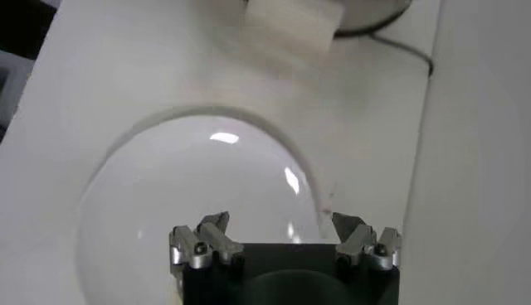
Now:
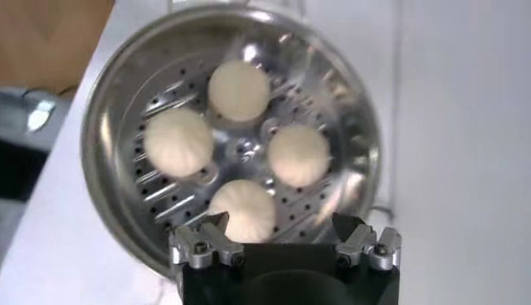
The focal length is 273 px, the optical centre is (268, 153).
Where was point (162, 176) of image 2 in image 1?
out of view
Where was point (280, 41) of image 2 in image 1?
out of view
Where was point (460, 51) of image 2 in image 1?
out of view
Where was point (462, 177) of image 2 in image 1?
out of view
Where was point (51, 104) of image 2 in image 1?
out of view
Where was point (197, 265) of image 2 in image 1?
on the gripper
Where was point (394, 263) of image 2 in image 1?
on the gripper
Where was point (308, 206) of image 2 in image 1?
out of view
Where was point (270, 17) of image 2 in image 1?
out of view
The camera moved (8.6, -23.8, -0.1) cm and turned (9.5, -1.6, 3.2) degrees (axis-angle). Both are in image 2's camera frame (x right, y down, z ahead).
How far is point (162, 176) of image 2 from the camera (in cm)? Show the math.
In image 1: out of view, so can't triangulate
Depth ≈ 30.9 cm
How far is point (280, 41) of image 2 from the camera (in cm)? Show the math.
In image 1: out of view, so can't triangulate
Depth ≈ 33.7 cm
